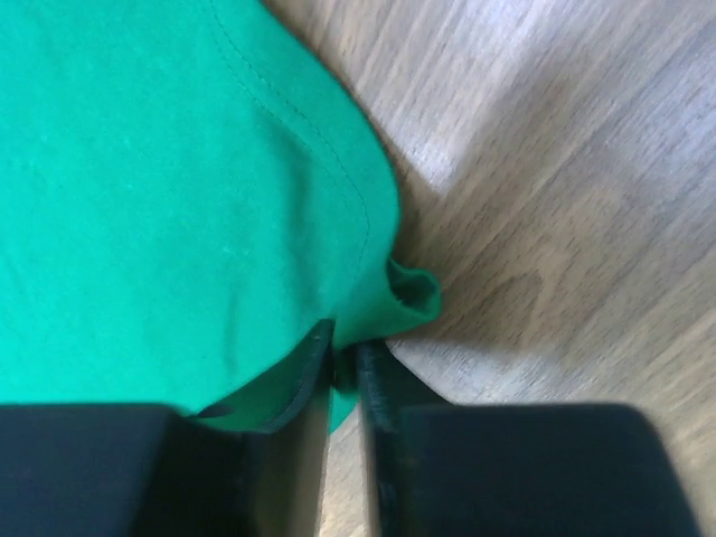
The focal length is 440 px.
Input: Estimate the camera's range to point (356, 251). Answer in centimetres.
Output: 13.8 cm.
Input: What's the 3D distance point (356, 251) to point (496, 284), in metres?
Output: 0.043 m.
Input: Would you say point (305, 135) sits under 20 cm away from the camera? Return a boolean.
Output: True
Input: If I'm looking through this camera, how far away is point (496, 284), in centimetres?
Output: 12.8 cm.
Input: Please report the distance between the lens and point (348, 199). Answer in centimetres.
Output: 13.2 cm.
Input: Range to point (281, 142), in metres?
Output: 0.132 m.
